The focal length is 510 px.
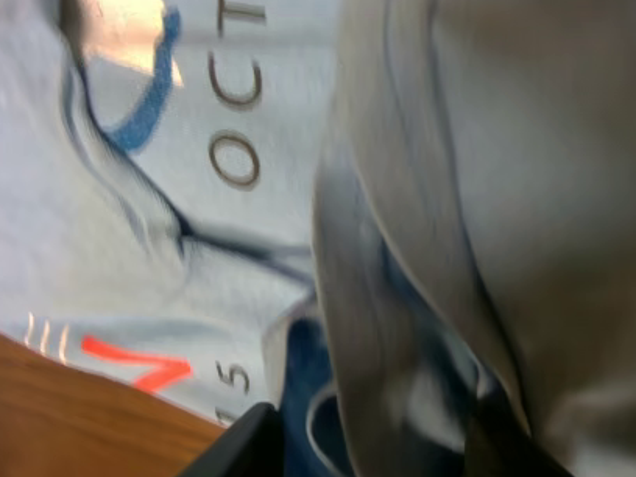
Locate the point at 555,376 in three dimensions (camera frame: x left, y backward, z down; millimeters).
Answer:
(-52, -105, 30)

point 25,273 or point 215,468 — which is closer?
point 215,468

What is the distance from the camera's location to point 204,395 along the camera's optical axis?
0.192m

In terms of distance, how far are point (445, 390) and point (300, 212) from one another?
5.4 centimetres

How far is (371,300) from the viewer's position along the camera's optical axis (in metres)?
0.112

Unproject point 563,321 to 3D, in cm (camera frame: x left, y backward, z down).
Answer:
(-5.2, -10.2, 1.8)

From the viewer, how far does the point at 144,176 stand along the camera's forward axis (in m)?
0.147

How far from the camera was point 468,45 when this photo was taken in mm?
94

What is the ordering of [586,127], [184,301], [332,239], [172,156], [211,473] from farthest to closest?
[184,301] > [172,156] > [332,239] > [586,127] > [211,473]

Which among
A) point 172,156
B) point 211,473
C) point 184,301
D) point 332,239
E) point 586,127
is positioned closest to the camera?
point 211,473

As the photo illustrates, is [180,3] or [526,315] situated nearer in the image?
[526,315]

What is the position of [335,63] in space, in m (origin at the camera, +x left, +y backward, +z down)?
(-0.004, -0.111, -0.038)

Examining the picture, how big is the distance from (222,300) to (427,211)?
0.235 feet

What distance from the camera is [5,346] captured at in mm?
279

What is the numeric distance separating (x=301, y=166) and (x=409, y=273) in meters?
0.036

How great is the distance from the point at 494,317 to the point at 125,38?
0.384 ft

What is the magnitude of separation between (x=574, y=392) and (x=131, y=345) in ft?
0.520

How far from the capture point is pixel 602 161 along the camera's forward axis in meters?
0.090

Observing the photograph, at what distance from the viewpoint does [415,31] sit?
9.8 centimetres

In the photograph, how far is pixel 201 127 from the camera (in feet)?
0.425

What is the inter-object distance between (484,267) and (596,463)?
52mm

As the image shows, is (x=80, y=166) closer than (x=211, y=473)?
No

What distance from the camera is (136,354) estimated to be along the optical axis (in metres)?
0.201
